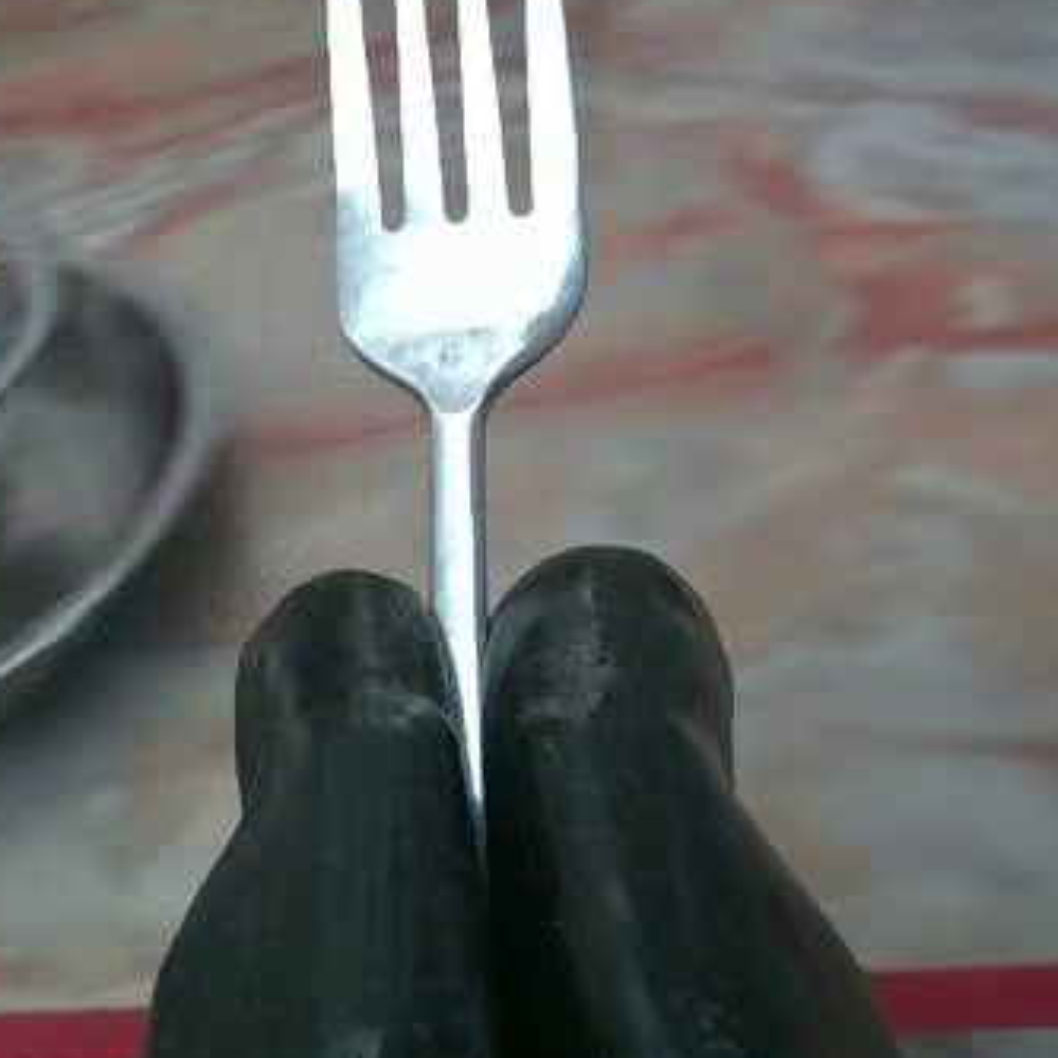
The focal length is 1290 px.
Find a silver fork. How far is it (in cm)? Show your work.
Pixel: (449, 303)
Opposite edges: (345, 331), (573, 317)
Size in the image = √((573 - 345)² + (331 - 317)²) = 228 px
True size ≈ 2.1 cm
Distance = focal length × true size / size in the image = 1290 × 2.1 / 228 = 11.9 cm
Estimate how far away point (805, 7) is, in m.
0.49
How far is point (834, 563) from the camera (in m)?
0.25
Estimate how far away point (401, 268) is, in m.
0.12
